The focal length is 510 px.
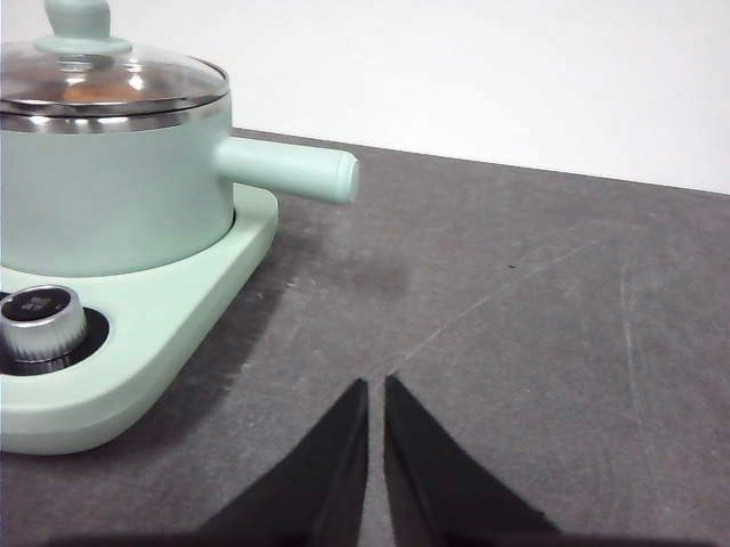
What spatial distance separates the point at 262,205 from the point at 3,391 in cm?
21.2

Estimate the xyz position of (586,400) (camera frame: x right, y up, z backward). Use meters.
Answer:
(0.131, -0.080, -0.319)

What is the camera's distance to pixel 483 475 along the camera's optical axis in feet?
0.259

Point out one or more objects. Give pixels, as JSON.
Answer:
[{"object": "potatoes", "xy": [97, 90]}]

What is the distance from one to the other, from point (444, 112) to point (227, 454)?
0.561 meters

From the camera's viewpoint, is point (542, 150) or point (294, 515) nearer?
point (294, 515)

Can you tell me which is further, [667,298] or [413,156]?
[413,156]

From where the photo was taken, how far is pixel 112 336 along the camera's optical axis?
244 millimetres

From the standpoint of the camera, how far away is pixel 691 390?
1.105ft

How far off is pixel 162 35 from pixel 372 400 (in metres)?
0.639

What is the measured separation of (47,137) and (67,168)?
0.053 ft

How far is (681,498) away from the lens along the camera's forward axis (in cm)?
26.3

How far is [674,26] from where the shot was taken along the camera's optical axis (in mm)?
605

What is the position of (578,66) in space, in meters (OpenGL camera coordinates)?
(0.254, 0.256, -0.644)

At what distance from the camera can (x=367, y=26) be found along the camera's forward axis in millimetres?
663

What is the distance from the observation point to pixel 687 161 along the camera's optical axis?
67.5cm

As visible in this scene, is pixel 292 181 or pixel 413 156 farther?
pixel 413 156

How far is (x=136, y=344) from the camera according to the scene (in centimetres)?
24.1
